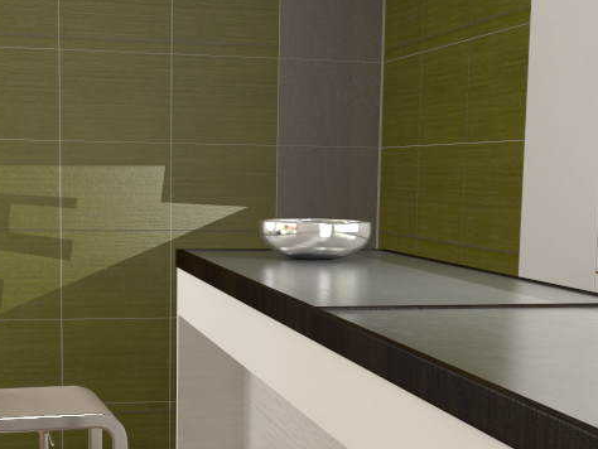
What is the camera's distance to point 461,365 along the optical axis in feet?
4.58

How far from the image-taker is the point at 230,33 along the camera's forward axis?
5419 mm

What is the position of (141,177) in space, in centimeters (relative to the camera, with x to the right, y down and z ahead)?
(-75, -22, 534)

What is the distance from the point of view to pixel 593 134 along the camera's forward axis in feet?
12.0

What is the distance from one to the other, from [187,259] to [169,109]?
2.32 metres

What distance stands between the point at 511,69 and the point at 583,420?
3.29m

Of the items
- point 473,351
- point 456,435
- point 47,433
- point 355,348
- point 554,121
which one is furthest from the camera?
point 554,121

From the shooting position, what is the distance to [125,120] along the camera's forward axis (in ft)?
17.4

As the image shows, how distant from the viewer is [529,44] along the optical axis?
162 inches

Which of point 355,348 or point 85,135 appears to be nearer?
point 355,348

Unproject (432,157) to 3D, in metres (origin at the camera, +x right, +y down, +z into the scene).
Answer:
(0.58, -0.29, 4.99)

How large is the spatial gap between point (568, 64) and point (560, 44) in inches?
3.7

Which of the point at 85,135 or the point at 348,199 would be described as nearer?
the point at 85,135

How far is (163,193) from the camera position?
537cm

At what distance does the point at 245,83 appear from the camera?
5.45 m

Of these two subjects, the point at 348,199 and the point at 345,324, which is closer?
the point at 345,324

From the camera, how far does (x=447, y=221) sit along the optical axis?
4.81 meters

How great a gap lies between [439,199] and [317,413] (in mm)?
3088

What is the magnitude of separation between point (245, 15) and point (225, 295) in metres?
3.00

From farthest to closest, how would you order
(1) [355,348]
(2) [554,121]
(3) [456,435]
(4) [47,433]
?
(2) [554,121] → (4) [47,433] → (1) [355,348] → (3) [456,435]

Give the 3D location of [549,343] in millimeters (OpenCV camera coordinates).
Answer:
(356, 170, 1595)

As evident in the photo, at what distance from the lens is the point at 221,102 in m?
5.42

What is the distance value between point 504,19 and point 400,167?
1.19 m
